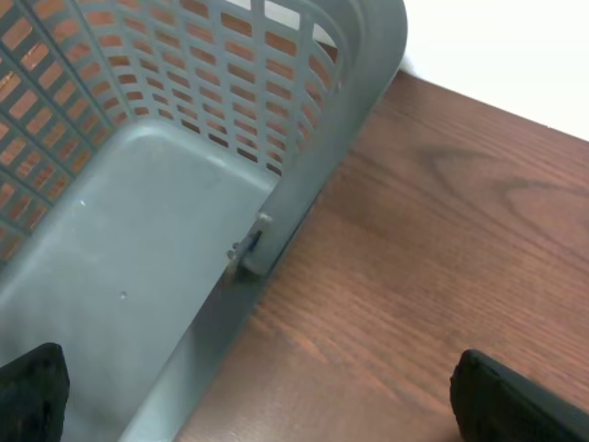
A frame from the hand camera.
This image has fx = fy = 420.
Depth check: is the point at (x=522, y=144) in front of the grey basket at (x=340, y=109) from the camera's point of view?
no
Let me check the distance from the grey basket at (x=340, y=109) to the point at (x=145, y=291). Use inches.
11.8 inches
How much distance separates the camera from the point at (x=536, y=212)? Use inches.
18.3 inches
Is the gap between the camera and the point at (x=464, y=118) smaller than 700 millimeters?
yes
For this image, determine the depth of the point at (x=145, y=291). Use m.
0.400 meters
